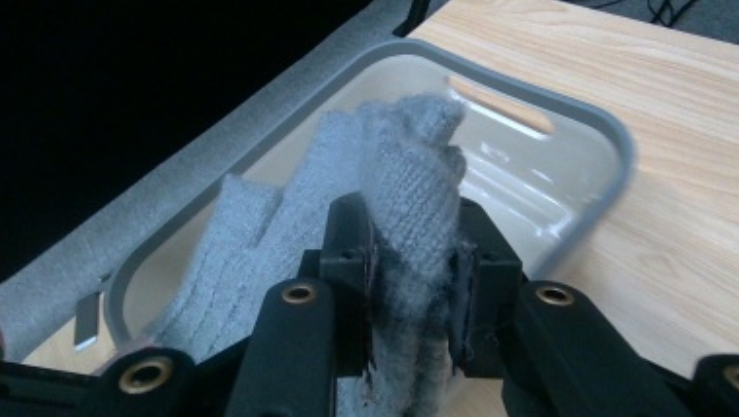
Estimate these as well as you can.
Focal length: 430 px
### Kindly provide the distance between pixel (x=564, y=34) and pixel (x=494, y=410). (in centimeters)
The distance from pixel (x=564, y=34) to pixel (x=494, y=410) is 32.3 centimeters.

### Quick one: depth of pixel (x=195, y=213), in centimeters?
Pixel (x=195, y=213) appears at a camera distance of 27.9 centimeters.

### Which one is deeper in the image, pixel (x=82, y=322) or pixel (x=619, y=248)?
Checking pixel (x=619, y=248) against pixel (x=82, y=322), the farther from the camera turns out to be pixel (x=82, y=322).

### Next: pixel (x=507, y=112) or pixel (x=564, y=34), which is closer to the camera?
Comparing pixel (x=507, y=112) with pixel (x=564, y=34), the nearer to the camera is pixel (x=507, y=112).

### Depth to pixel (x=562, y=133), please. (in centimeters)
The depth of pixel (x=562, y=133) is 24.3 centimeters.

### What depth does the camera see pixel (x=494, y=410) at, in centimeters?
Pixel (x=494, y=410) appears at a camera distance of 23.7 centimeters.

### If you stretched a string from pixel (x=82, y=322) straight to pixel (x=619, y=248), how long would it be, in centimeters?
The straight-line distance between pixel (x=82, y=322) and pixel (x=619, y=248) is 41.8 centimeters.

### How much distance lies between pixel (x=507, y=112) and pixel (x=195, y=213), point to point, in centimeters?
Pixel (x=507, y=112) and pixel (x=195, y=213) are 21.4 centimeters apart.

